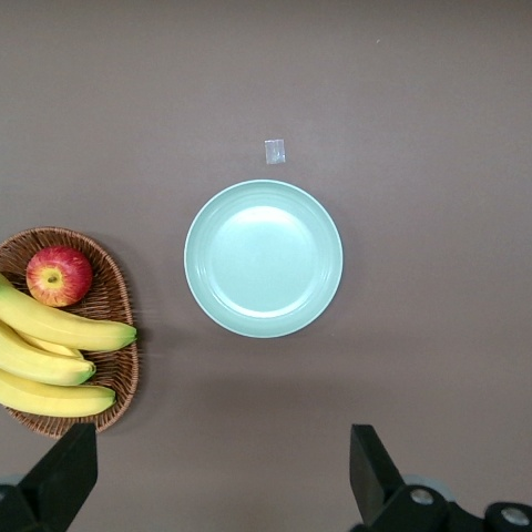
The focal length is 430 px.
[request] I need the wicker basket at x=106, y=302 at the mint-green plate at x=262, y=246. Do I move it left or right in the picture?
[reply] Right.
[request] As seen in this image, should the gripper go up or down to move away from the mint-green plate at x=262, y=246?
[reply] Down.
